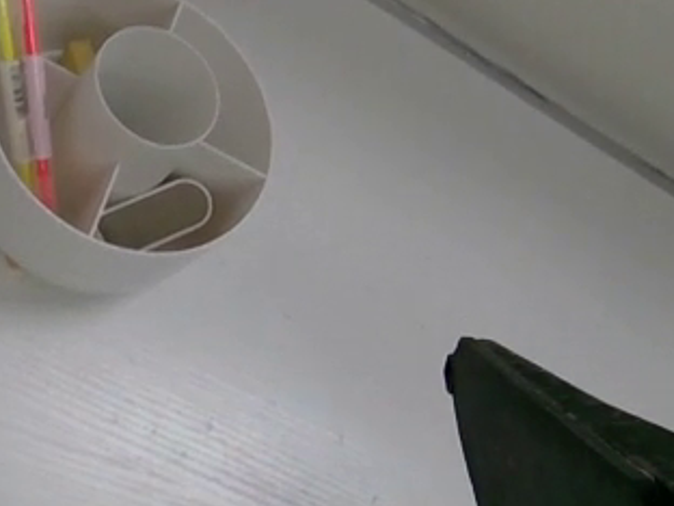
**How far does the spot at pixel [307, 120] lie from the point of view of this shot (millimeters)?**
584

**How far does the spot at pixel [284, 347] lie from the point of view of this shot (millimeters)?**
515

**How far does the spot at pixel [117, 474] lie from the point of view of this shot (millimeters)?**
431

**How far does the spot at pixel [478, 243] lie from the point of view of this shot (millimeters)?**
637

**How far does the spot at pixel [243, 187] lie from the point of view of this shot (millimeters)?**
429

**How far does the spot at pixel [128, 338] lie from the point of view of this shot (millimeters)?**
459

